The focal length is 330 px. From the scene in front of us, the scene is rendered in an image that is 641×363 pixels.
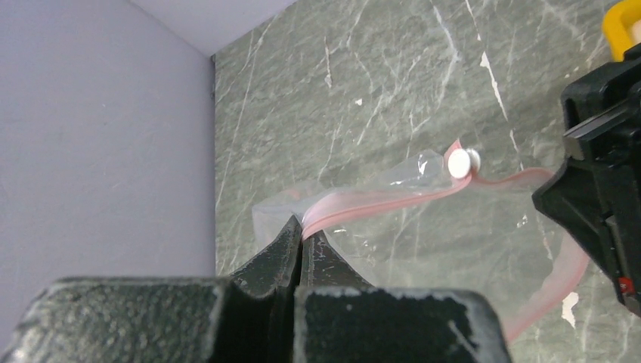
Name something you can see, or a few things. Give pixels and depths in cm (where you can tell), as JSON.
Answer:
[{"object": "pink zipper", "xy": [378, 197]}, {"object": "white slider", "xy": [458, 162]}, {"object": "zip-top bag", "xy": [424, 249], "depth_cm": 40.5}]

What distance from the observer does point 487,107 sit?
0.401m

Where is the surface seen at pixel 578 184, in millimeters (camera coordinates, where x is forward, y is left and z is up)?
(166, -133, -1)

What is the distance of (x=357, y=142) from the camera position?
19.27 inches

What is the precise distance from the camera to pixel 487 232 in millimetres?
371

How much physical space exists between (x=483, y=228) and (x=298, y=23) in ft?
1.597

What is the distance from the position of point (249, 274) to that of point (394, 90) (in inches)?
17.42

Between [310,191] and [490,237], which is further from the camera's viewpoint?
[310,191]

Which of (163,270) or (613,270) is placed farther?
(163,270)

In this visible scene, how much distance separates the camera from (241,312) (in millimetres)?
40

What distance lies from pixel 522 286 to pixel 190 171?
0.564m

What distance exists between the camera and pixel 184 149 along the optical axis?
63.3 cm

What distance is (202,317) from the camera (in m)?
0.032

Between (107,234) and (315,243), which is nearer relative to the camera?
(315,243)

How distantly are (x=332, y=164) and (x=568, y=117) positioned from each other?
15.24 inches

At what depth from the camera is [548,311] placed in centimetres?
32.7

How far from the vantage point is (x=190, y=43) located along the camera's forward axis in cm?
72.2

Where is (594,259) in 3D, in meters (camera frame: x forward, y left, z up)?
(0.166, -0.142, -0.039)
